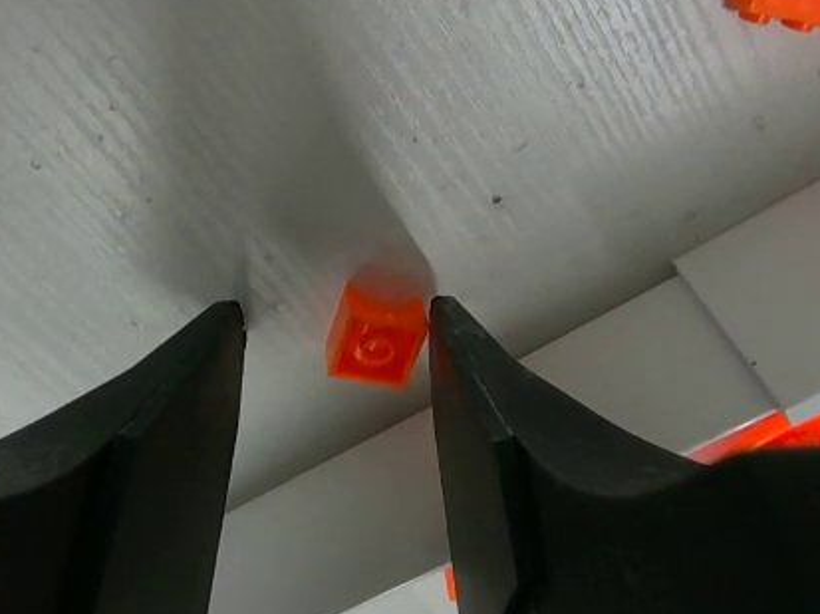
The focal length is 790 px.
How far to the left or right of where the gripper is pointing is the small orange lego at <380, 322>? 8 mm to the right.
